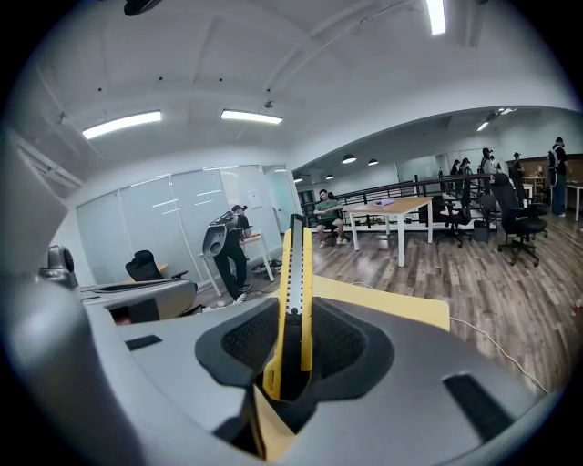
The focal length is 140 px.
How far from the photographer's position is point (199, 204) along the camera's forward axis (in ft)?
7.882

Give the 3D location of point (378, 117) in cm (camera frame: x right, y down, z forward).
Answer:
(158.8, -218.5, 192.5)

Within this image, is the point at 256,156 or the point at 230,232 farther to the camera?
the point at 256,156

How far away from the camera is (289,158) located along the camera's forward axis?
3.958 meters

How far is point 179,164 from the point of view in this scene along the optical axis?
212.8 cm

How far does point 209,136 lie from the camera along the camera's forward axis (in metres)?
2.464

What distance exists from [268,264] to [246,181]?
7.122 feet

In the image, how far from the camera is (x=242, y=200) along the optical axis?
302.7cm

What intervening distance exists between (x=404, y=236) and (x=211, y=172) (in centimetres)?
405.2

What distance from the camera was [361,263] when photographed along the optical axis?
1.799 metres

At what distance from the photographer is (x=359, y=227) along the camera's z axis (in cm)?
314.8

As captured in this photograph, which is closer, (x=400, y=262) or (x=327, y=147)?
(x=400, y=262)

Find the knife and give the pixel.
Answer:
(296, 282)

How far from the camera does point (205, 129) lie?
236.9 centimetres

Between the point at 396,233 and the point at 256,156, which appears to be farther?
the point at 256,156

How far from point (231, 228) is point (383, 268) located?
1997 millimetres

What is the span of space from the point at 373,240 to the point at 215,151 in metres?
3.819

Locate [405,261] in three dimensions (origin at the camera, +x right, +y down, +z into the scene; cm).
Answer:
(141.2, 37.1, 146.1)
